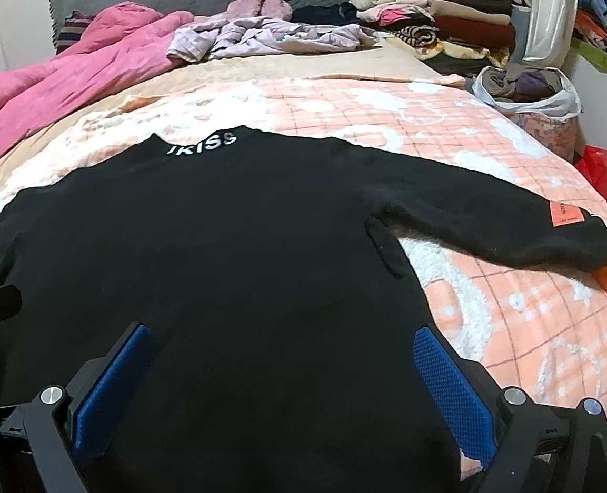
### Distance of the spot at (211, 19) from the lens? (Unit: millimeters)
1401 mm

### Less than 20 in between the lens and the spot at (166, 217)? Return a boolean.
true

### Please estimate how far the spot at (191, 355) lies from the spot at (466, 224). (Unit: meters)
0.250 m

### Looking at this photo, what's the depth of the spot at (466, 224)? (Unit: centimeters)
26.7 cm

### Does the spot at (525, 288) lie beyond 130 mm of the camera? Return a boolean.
true

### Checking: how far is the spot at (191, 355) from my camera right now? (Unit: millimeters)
194 mm

